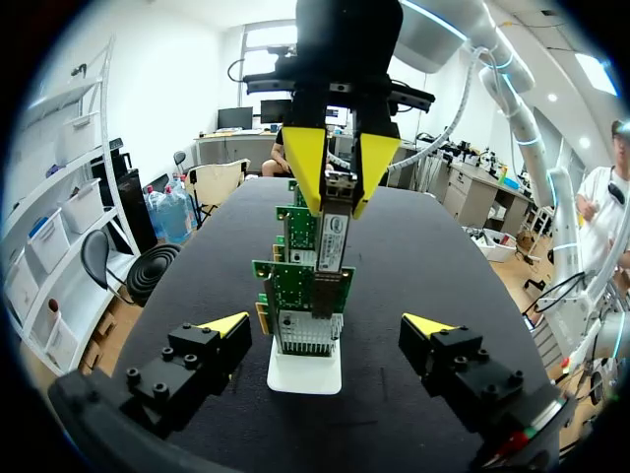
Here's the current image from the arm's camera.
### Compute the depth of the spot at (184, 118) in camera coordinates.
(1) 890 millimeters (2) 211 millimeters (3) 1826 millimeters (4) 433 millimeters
(3)

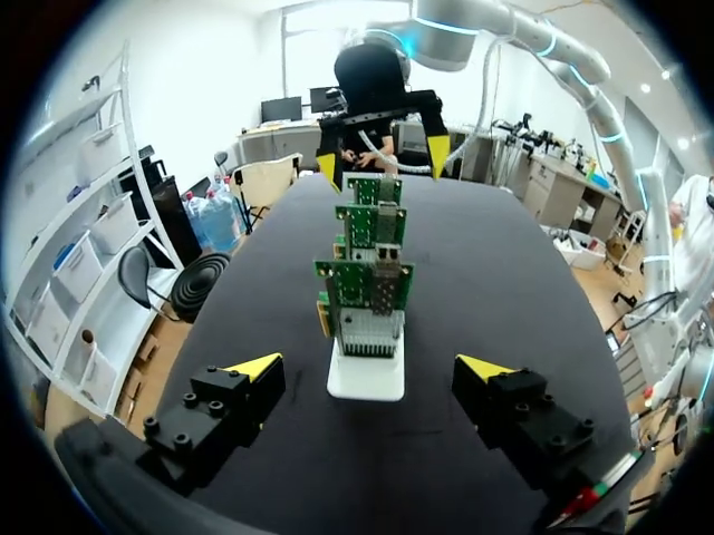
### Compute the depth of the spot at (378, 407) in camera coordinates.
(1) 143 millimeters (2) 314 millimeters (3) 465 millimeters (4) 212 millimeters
(4)

